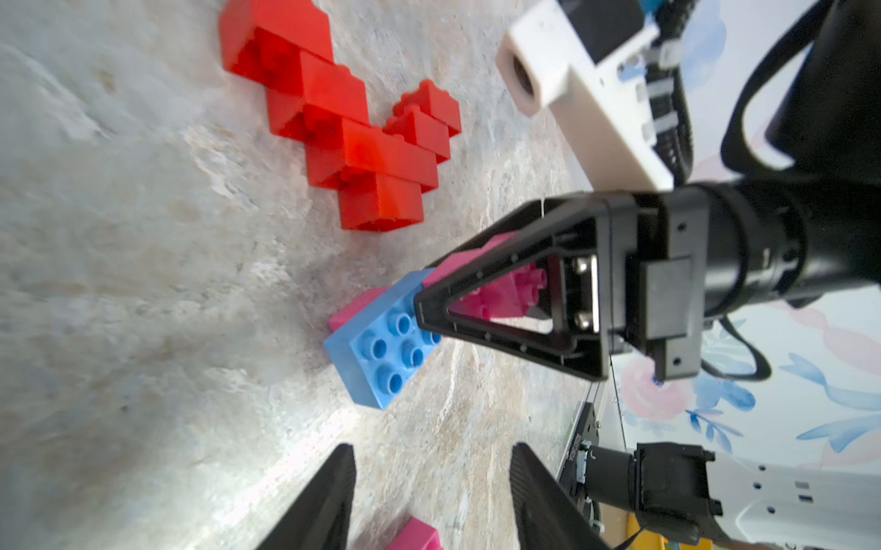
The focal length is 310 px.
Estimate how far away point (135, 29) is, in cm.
10.2
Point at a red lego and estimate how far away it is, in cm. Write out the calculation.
Location: (429, 98)
Endpoints: (403, 94), (460, 116)
Apparent size = √((460 − 403)² + (116 − 94)²) = 61 px
Real size ≈ 3.7 cm
Depth = focal length × real size / apparent size = 310 × 3.7 / 61 = 18.8 cm
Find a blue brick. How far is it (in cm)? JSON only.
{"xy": [377, 348], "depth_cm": 12.4}
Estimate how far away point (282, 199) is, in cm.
13.6
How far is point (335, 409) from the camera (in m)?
0.148
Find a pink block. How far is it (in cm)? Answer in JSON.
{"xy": [423, 531], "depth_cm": 17.6}
